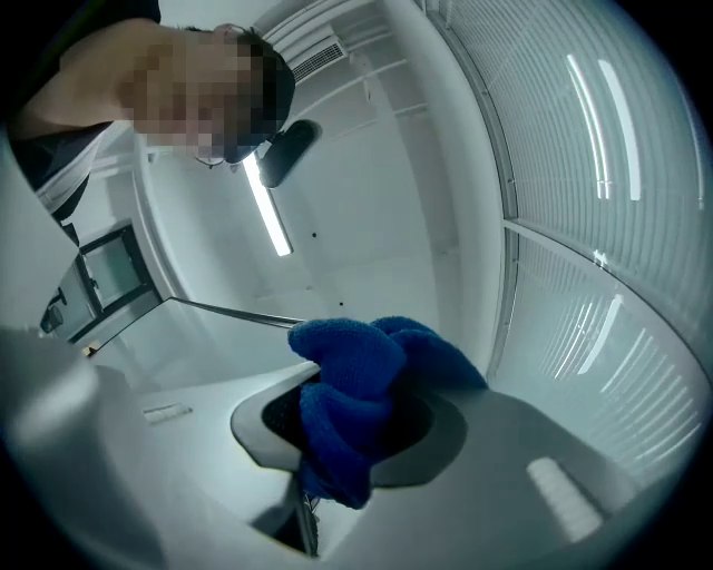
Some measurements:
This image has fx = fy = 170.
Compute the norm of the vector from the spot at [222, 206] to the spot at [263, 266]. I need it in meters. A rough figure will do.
1.2
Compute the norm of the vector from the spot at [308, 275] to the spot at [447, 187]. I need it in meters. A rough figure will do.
2.0
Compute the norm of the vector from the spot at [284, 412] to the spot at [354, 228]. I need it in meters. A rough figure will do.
1.9
